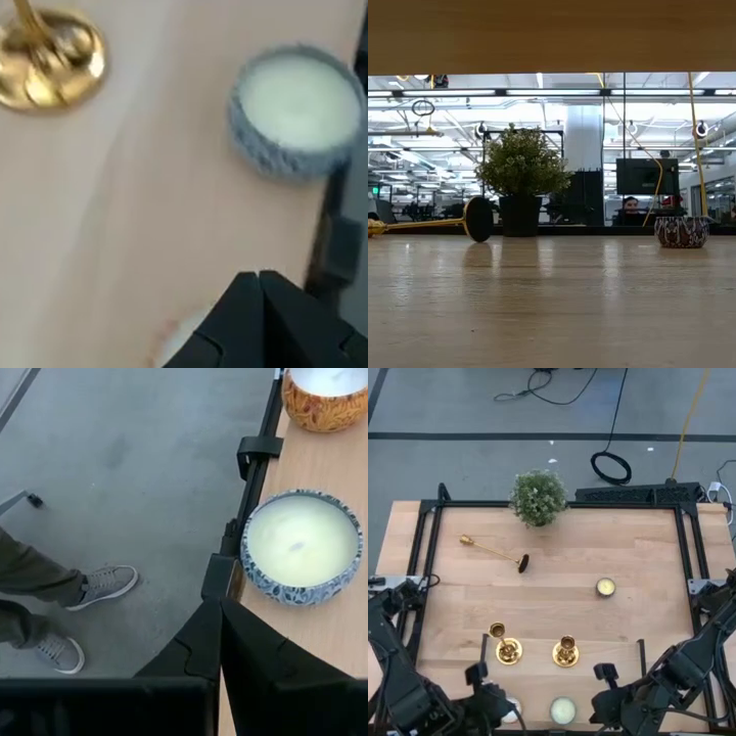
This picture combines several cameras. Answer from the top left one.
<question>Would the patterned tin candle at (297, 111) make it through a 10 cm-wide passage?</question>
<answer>yes</answer>
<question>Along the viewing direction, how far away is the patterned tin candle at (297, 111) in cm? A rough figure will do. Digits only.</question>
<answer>22</answer>
